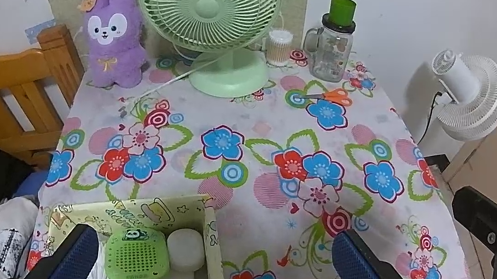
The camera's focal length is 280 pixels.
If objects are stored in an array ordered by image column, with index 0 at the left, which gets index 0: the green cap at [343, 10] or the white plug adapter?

The white plug adapter.

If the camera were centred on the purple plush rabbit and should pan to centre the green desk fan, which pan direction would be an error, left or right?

Left.

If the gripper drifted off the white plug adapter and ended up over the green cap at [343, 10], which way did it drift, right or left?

Right.

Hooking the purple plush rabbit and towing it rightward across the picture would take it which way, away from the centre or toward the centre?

Toward the centre.

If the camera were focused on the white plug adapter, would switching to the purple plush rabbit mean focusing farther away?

Yes.

